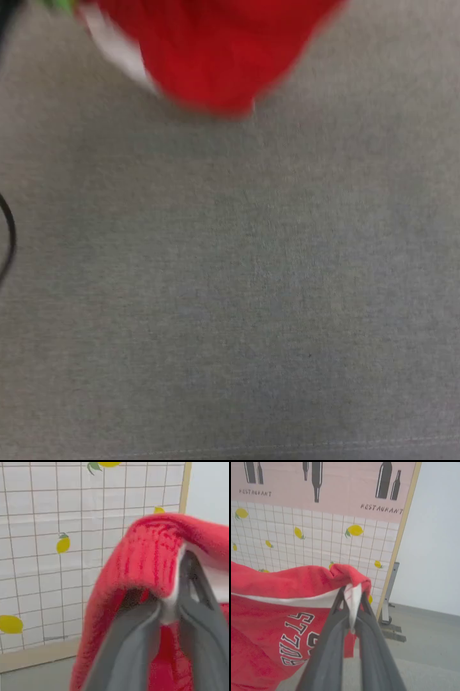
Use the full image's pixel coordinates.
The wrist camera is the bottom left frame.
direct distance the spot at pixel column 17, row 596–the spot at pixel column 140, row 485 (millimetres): 374
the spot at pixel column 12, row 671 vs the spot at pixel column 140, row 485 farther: spot at pixel column 12, row 671
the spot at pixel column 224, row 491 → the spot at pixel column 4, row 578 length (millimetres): 657
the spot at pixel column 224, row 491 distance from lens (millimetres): 939
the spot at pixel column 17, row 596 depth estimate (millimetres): 774
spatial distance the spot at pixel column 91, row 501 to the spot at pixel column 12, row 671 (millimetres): 494
